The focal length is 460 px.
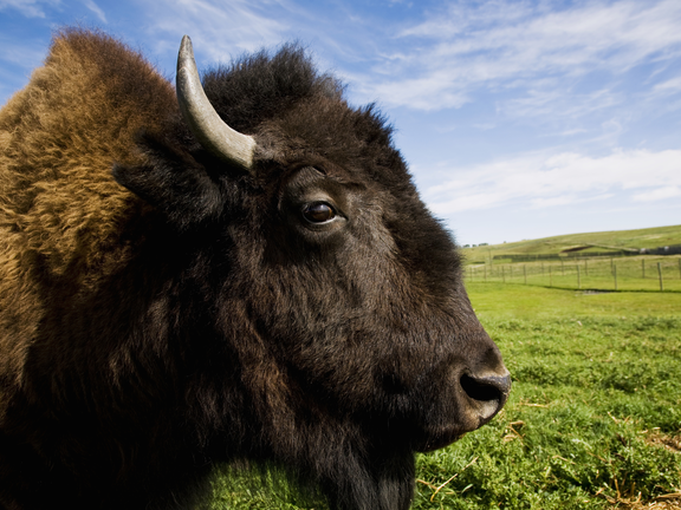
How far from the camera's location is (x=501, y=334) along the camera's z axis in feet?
38.1

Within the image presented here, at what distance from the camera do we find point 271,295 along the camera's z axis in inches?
92.1

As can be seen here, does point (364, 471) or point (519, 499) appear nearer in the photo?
point (364, 471)

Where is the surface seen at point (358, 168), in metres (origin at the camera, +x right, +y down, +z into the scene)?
(0.10, -0.47, 2.46)

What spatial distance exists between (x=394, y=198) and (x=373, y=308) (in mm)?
617

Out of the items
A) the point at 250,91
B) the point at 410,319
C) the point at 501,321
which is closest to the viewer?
the point at 410,319

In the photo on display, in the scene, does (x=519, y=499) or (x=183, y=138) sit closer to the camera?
(x=183, y=138)

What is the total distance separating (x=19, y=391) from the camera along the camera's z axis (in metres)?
2.59

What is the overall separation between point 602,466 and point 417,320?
3.22 metres

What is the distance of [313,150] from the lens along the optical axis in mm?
2448

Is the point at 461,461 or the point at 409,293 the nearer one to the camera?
the point at 409,293

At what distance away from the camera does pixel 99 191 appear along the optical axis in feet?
8.49

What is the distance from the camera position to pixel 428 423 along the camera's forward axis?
224 centimetres

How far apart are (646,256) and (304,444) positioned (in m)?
30.2

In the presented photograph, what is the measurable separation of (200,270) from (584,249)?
154 feet

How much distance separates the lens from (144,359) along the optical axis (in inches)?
96.1

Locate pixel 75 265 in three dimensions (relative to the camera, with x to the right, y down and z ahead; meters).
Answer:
(-1.48, 0.06, 2.56)

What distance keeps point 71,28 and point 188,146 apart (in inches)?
71.8

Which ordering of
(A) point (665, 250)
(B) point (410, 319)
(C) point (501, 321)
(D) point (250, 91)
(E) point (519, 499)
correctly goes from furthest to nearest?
(A) point (665, 250) > (C) point (501, 321) > (E) point (519, 499) > (D) point (250, 91) > (B) point (410, 319)

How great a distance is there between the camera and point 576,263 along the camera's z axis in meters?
32.8

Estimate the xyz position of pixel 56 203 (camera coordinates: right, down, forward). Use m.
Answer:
(-1.61, -0.29, 2.60)

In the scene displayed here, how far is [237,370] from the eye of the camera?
238 centimetres

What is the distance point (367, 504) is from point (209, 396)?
1.10 meters
